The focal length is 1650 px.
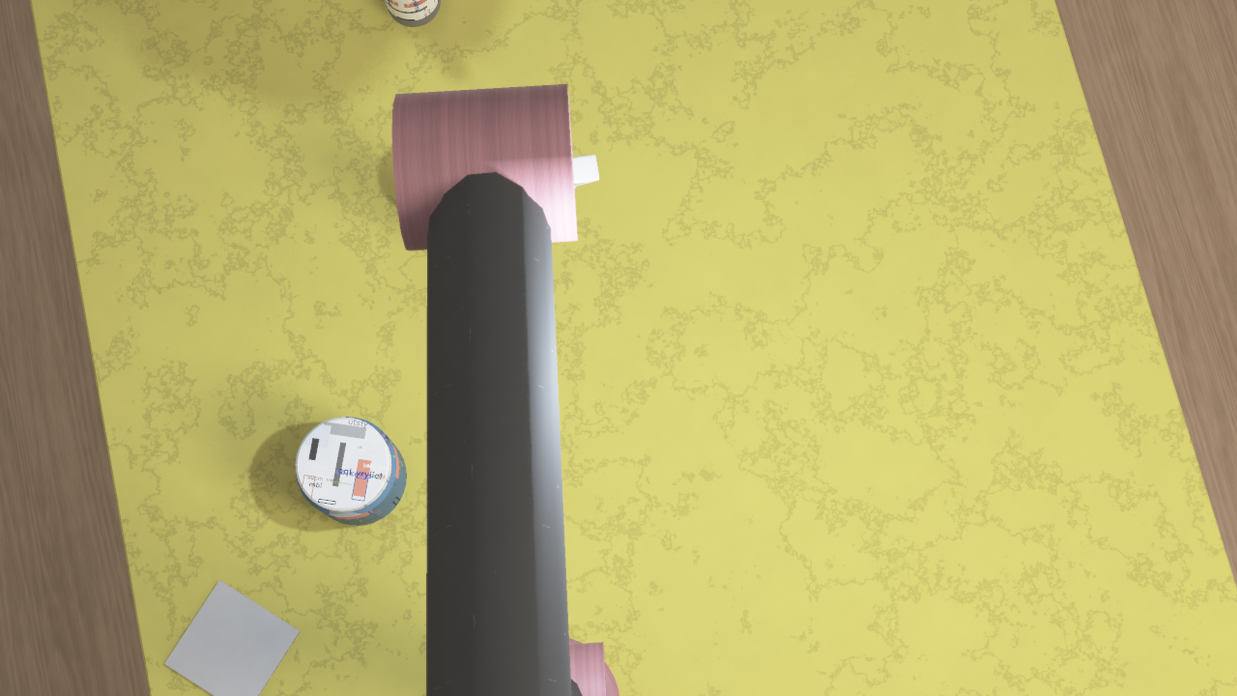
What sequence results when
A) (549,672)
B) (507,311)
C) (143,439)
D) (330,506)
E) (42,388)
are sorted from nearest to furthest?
(549,672), (507,311), (330,506), (143,439), (42,388)

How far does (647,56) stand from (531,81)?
0.113 m

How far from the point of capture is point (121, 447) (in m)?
1.479

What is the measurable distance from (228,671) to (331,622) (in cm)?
9.7

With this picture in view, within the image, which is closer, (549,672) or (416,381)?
(549,672)

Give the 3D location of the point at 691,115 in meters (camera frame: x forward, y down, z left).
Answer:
(1.544, -0.217, -0.068)

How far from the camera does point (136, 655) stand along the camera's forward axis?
2124mm

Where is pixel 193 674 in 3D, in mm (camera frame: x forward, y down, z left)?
(1434, 283, 369)

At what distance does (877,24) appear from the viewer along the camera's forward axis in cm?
156.3

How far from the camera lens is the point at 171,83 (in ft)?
5.087

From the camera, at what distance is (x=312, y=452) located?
1383mm

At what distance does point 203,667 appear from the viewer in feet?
4.708

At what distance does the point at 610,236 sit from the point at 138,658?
0.994m

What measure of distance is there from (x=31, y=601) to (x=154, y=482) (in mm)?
779

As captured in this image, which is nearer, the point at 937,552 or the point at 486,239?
the point at 486,239

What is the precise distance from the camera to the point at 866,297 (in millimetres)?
1508

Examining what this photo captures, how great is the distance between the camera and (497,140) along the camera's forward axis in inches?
35.85
